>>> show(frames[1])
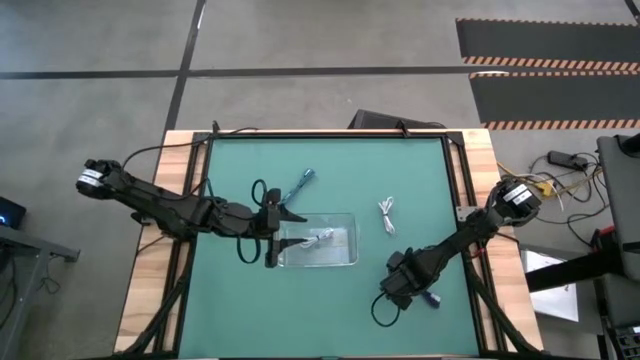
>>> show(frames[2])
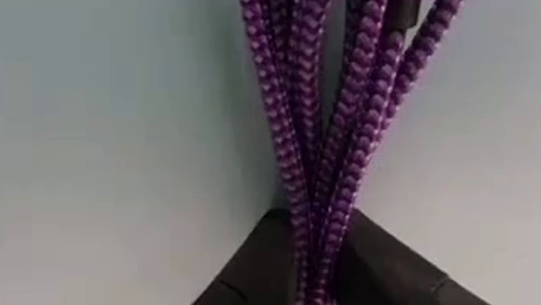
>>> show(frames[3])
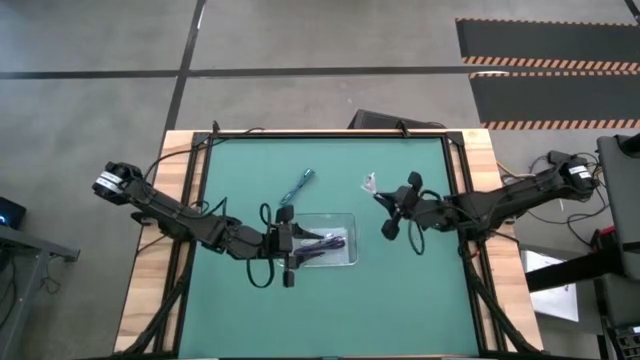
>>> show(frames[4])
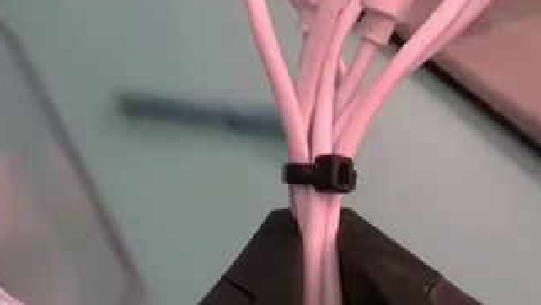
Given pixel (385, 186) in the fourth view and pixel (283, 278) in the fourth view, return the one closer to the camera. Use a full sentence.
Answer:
Depth-wise, of pixel (385, 186) in the fourth view and pixel (283, 278) in the fourth view, the nearer is pixel (283, 278) in the fourth view.
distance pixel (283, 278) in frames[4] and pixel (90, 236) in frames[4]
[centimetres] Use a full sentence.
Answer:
The distance from pixel (283, 278) in frames[4] to pixel (90, 236) in frames[4] is 27.9 cm.
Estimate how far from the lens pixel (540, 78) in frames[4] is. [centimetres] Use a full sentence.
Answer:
The camera sees pixel (540, 78) in frames[4] at a depth of 207.1 cm.
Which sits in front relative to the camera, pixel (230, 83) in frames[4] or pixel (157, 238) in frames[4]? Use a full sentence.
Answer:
Of pixel (230, 83) in frames[4] and pixel (157, 238) in frames[4], the shallower in depth is pixel (157, 238) in frames[4].
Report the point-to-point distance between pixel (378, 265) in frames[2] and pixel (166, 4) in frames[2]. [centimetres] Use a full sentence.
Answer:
A string stretched from pixel (378, 265) in frames[2] to pixel (166, 4) in frames[2] would measure 5.1 cm.
